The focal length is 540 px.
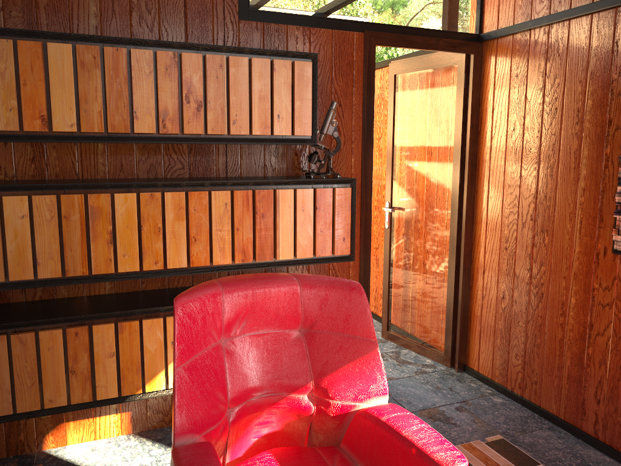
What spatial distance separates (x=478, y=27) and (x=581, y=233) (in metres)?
1.30

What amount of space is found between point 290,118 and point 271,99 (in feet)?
0.36

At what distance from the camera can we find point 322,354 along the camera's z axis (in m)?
1.58

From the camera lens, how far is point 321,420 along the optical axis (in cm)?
159

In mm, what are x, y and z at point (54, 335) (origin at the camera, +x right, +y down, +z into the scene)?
(-978, 392, 2052)

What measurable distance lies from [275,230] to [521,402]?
1.64m

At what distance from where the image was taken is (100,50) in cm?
200

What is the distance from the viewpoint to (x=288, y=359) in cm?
160

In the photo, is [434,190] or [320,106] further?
[434,190]

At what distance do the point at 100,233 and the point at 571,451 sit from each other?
2236 millimetres

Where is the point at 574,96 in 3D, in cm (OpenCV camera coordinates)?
(121, -63, 247)

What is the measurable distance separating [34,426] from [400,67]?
287cm

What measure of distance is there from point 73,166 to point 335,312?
4.55 ft

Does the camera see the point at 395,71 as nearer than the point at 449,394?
No

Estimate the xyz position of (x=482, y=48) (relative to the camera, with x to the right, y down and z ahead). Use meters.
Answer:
(0.96, -1.03, 3.00)

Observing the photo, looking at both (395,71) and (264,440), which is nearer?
(264,440)

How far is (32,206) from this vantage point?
6.51 feet

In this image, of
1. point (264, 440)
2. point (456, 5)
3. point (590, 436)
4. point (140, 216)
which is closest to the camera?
point (264, 440)

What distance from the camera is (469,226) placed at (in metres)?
3.14

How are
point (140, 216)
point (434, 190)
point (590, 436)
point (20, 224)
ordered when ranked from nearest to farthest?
point (20, 224) → point (140, 216) → point (590, 436) → point (434, 190)

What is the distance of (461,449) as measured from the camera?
242 cm

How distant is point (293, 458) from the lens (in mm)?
1519

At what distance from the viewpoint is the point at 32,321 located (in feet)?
6.67
